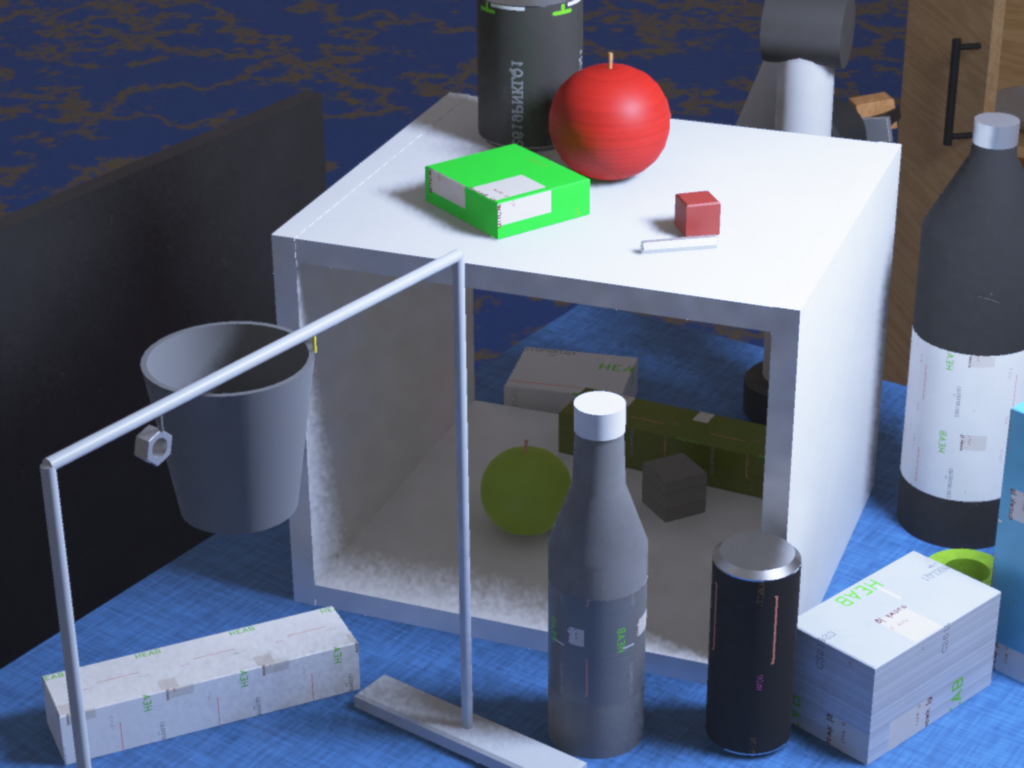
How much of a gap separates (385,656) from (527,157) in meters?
0.345

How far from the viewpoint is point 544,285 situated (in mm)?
1271

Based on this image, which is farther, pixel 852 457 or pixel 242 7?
pixel 242 7

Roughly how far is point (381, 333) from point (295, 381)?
436mm

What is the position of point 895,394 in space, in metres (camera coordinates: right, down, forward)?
(0.318, 0.009, 1.727)

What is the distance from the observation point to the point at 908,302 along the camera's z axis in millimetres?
2801

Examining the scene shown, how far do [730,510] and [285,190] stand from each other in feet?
2.193

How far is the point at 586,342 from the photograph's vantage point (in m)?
1.822

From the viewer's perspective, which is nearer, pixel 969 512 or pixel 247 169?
pixel 969 512

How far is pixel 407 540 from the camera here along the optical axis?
1.489 metres

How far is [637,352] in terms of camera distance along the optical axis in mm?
1803

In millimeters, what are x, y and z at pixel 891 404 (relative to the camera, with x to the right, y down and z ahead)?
(312, 17, 1711)

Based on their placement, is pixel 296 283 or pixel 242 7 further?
pixel 242 7

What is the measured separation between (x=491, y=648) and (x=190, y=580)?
0.759 ft

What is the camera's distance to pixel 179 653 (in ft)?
4.349

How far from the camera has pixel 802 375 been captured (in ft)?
4.110

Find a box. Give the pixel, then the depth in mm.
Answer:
(206, 682), 1300 mm

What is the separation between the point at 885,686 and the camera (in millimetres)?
1259
